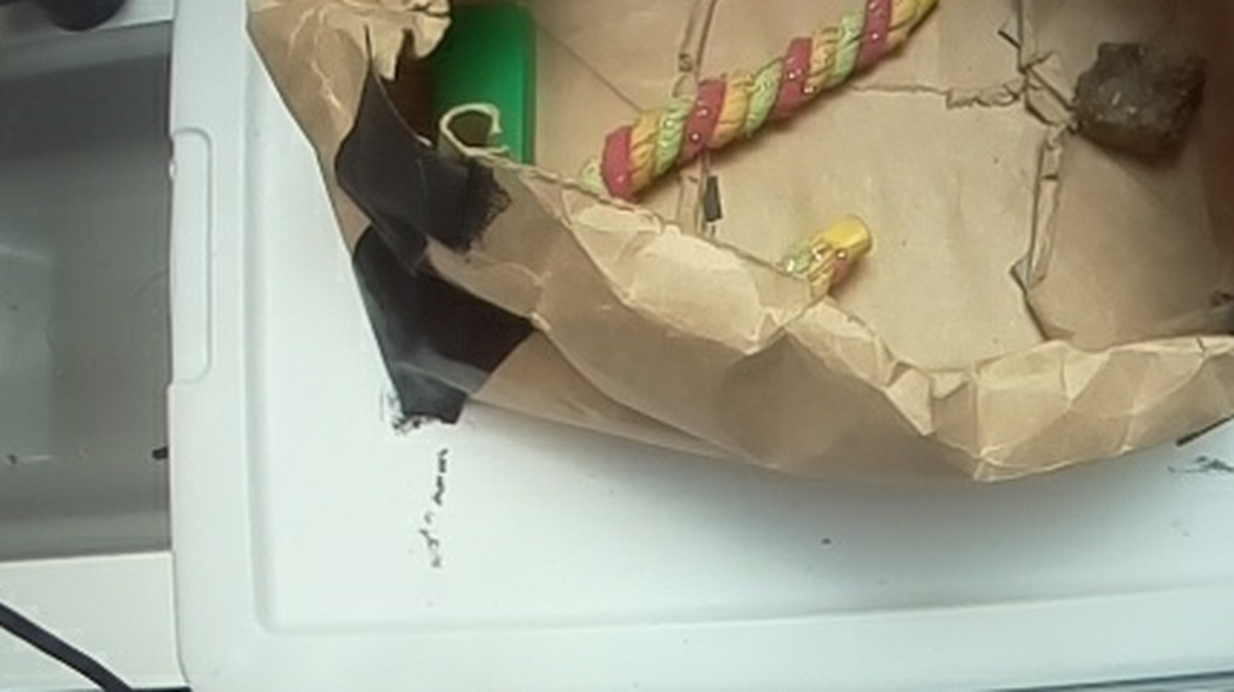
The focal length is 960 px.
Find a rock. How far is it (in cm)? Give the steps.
Location: (1137, 90)
Endpoints: (1076, 79), (1193, 118)
Size in the image = √((1193 − 1076)² + (118 − 79)²) = 123 px
Actual size ≈ 3.6 cm
Depth = focal length × actual size ÷ size in the image = 960 × 3.6 ÷ 123 = 28.1 cm
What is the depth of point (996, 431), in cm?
18.8
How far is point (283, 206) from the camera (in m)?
0.302
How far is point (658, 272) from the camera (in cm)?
18.3
